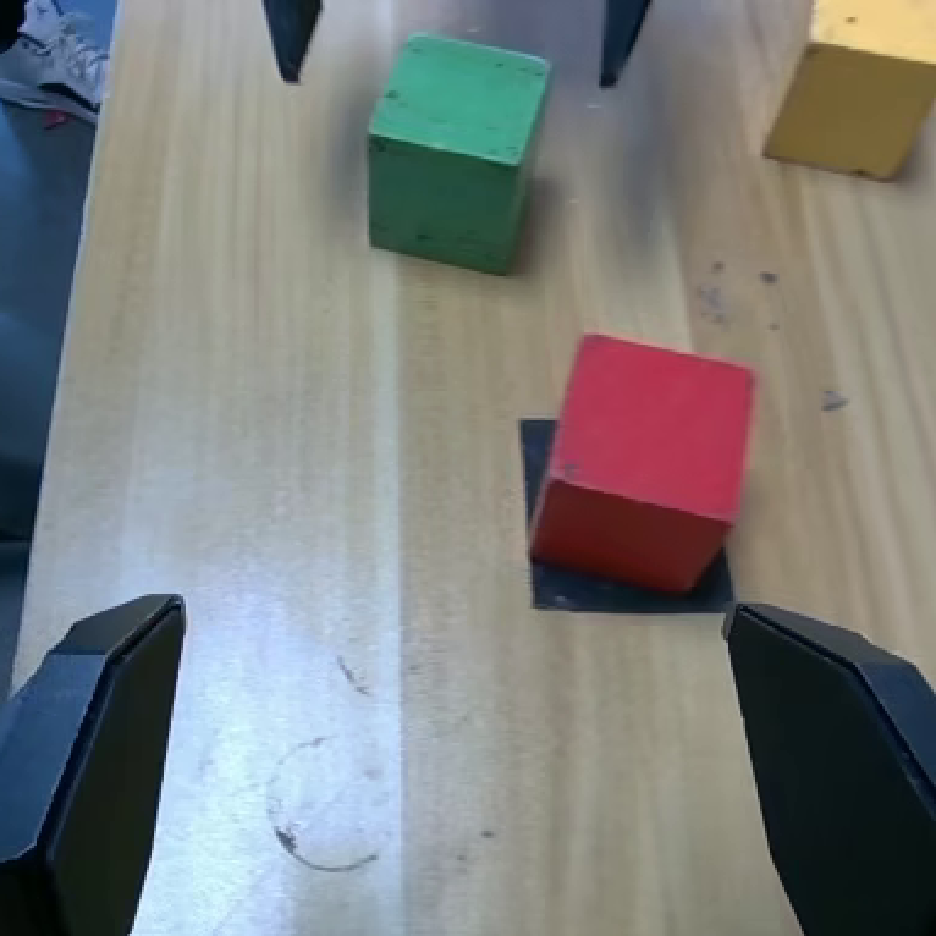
Operator: Suppose the image is mirrored top-to-bottom; is the yellow block @ x=873, y=67 then positioned lower in it than the red block @ x=641, y=489?
Robot: yes
Operator: Suppose the green block @ x=450, y=140 is dragged straight away from the red block @ x=641, y=489. Which way does it move in the camera's view, left or right?
Robot: left
Operator: Suppose a straight sweep across the picture passes the red block @ x=641, y=489 and then the yellow block @ x=873, y=67. Does it end on the left or right side?
Robot: right
Operator: With pixel rows counted downward from the top edge, which has the larger row number, the green block @ x=450, y=140 or the red block @ x=641, y=489?
Robot: the red block
